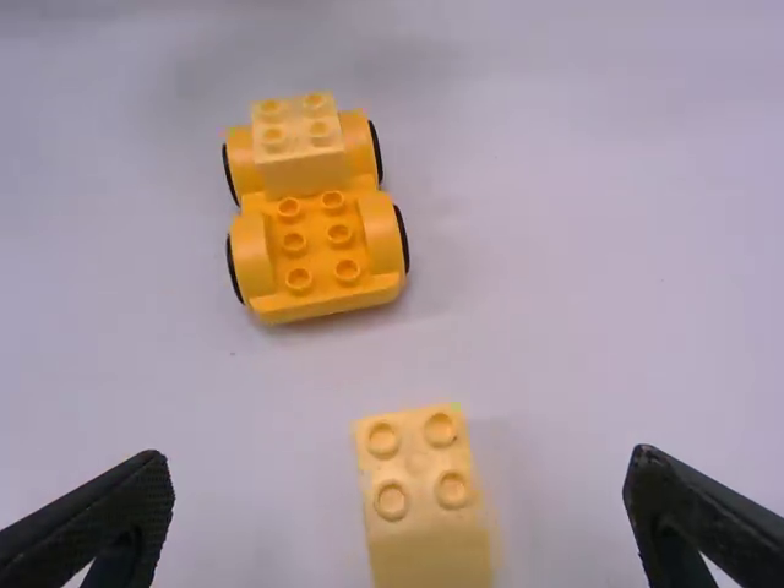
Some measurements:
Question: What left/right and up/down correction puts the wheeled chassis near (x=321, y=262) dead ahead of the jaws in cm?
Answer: Move 2.6 cm to the left and 1.2 cm up to align with the wheeled chassis near (x=321, y=262).

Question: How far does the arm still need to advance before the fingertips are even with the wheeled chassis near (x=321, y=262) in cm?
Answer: 8.3 cm in the pointing direction.

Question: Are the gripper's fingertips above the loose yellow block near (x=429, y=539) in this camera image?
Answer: Yes.

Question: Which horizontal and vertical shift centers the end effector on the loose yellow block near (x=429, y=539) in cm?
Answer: Correction is 0.8 cm to the right and 2.8 cm down.

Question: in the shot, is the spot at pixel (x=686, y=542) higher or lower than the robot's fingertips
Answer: In the shot, the spot at pixel (x=686, y=542) appears lower than the robot's fingertips.

